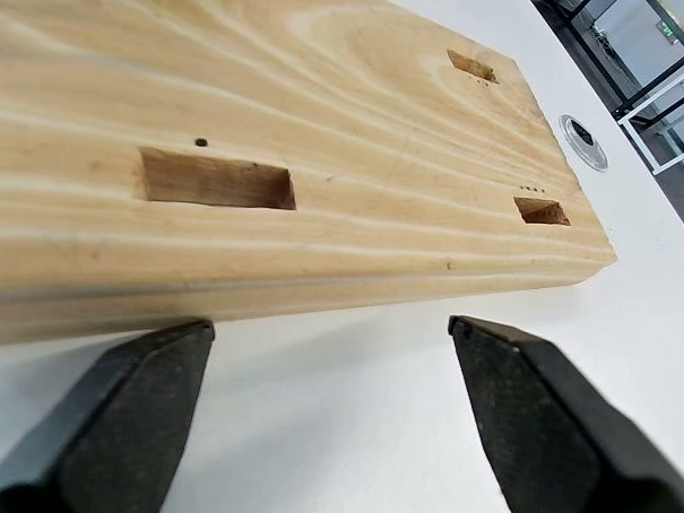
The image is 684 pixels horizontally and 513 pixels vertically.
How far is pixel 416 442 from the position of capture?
11.5 cm

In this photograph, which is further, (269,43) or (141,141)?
(269,43)

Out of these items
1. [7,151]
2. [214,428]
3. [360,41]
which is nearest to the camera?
[7,151]

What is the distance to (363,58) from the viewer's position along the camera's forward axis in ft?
0.461

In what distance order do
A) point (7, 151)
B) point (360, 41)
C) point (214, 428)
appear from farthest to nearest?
point (360, 41), point (214, 428), point (7, 151)

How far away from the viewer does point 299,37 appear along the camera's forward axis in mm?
125

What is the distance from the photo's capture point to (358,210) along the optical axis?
0.328 feet

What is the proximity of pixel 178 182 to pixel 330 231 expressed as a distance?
0.130ft

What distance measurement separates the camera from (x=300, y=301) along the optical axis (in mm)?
103

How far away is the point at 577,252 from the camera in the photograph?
16.3 cm

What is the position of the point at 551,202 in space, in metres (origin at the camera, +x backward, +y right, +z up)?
(-0.171, 0.102, 0.026)

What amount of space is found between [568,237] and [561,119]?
0.673 feet

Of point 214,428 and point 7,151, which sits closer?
point 7,151

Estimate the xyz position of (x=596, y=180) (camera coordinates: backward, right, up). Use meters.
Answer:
(-0.287, 0.207, 0.061)

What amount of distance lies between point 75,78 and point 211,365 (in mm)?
78

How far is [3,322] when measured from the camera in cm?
6.8

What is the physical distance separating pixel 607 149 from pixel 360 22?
295 millimetres

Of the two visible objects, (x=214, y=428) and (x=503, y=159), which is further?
(x=503, y=159)

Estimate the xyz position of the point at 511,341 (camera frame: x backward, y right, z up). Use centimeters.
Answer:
(-7.0, 3.5, -1.8)

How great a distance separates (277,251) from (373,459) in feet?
0.250

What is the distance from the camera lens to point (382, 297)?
0.126m

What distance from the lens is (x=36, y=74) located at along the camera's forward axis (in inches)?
3.10

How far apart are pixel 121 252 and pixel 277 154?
4.7cm
